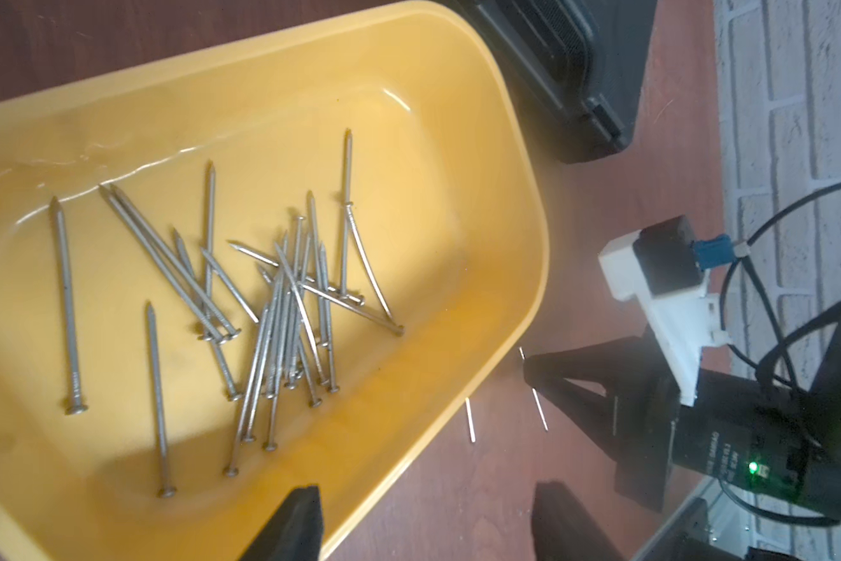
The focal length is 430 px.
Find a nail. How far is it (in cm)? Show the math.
Location: (77, 405)
Edge pixels: (60, 204), (77, 413)
Size in pixels = sqrt((77 - 60)**2 + (413 - 204)**2) = 210 px
Actual size ~ 7.4 cm
Depth = focal length * actual size / size in pixels = 430 * 7.4 / 210 = 15.2 cm
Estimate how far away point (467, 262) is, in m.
0.288
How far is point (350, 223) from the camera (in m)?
0.235
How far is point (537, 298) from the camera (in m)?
0.243
